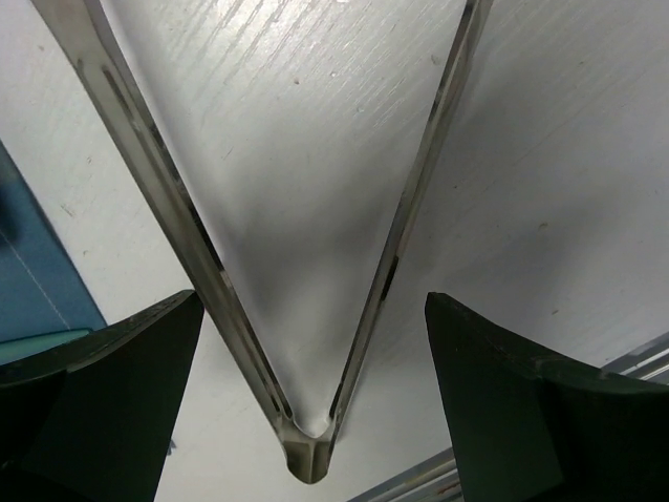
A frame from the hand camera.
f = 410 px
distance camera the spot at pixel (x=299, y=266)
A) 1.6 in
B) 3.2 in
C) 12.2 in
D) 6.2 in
D) 6.2 in
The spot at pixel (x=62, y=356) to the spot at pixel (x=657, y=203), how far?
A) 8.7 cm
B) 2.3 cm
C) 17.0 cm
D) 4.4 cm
C) 17.0 cm
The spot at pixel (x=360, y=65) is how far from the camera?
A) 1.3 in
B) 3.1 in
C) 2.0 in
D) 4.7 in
D) 4.7 in
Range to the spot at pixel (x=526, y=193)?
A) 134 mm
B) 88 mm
A) 134 mm
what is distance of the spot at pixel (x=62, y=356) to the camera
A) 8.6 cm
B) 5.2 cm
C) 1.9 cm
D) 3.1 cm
A) 8.6 cm
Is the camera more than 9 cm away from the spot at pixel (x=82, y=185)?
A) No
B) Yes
B) Yes
